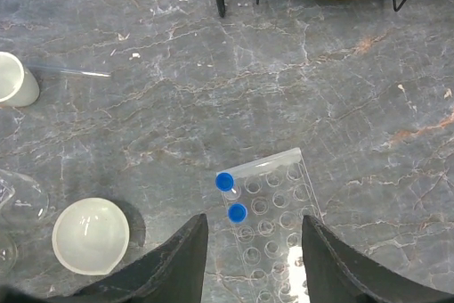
So in this shot, is the white dish at (90,235) right or left of the small white cup? Answer: right
Moving forward 5 inches, would the gripper's fingertips go farther than the small white cup? Answer: No.
Down or up in the picture: which way must the small white cup go to end up at the white dish at (90,235)? Answer: down
